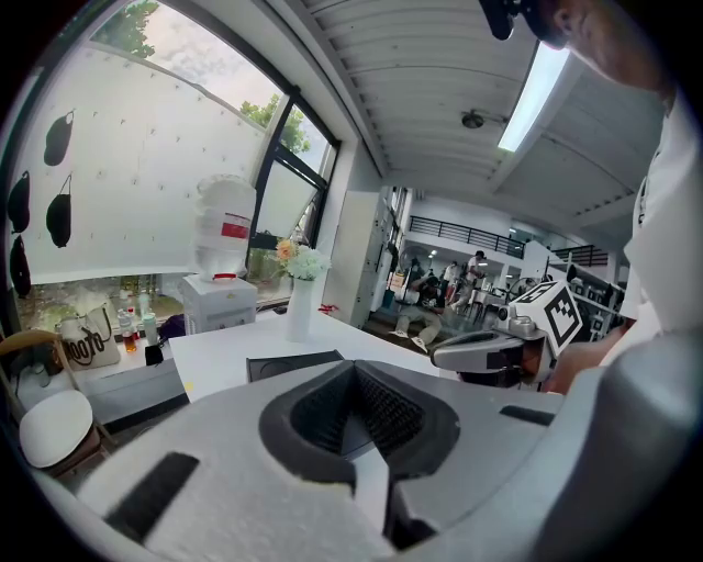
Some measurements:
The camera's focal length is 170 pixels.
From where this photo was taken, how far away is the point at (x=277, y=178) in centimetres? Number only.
141
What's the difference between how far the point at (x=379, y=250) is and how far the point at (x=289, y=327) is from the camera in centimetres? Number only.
168
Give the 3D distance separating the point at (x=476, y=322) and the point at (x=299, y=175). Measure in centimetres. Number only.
429
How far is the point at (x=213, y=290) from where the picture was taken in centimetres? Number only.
58
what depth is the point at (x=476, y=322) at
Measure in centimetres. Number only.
317
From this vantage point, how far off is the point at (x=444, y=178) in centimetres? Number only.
245
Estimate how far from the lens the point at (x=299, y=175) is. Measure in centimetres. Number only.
160
